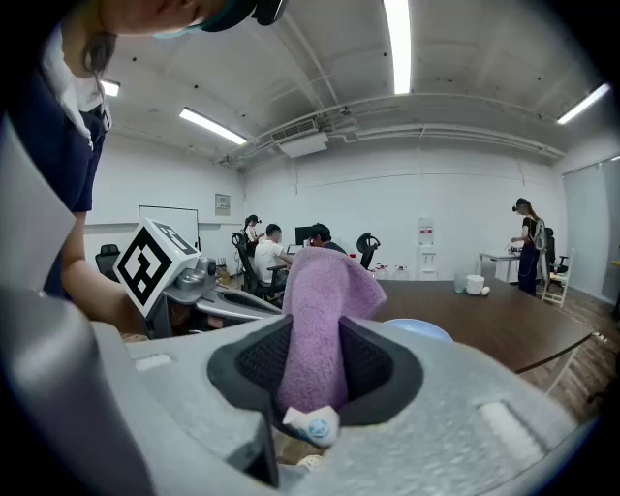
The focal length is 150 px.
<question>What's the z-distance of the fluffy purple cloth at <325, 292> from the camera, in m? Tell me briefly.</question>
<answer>Looks like 0.10m.</answer>
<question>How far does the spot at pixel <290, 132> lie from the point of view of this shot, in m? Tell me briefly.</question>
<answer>Depth: 2.39m.</answer>
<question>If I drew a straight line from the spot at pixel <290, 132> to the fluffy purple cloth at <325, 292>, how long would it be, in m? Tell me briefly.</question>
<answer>roughly 3.18m</answer>
